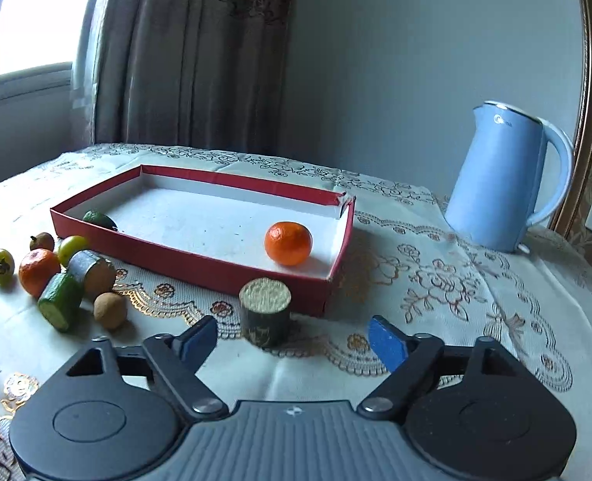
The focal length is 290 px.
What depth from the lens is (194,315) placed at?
0.656 feet

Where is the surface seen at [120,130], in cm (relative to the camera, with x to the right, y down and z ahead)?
(-54.8, -35.0, 74.3)

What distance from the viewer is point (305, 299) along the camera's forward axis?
209 mm

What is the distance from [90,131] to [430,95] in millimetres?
1167

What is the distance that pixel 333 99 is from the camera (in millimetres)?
1132

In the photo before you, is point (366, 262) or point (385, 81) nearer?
point (366, 262)

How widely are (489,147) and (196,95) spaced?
0.94 meters

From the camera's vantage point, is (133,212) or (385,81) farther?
(385,81)

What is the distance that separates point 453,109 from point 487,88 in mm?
167

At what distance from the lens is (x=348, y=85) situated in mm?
1075

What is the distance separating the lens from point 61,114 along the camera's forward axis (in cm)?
65.7

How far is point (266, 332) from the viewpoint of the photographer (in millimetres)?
178

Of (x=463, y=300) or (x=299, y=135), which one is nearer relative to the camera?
(x=463, y=300)

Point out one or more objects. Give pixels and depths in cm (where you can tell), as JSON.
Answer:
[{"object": "blue kettle", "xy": [505, 179], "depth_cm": 35.3}, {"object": "red tray", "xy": [203, 260], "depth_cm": 20.7}, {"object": "dark cylinder", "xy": [92, 274], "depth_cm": 17.8}, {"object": "small brown fruit", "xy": [110, 311], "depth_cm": 16.4}, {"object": "green round fruit", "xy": [1, 266]}]

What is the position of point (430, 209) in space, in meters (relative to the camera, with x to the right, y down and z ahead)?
(0.244, -0.058, 0.486)

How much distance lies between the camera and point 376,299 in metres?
0.25

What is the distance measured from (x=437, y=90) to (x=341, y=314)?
1034 mm

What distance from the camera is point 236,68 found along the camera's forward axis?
1064 mm
